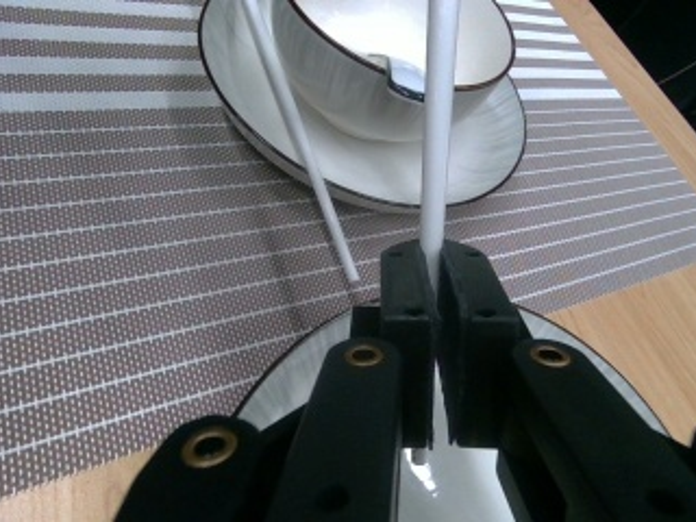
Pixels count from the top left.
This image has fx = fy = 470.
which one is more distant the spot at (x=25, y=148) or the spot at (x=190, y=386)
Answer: spot at (x=25, y=148)
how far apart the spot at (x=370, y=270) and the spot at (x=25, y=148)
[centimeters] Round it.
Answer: 15
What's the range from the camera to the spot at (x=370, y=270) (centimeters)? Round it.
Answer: 22
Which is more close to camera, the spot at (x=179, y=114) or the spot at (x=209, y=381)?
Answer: spot at (x=209, y=381)
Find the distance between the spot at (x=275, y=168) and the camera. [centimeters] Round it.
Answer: 23
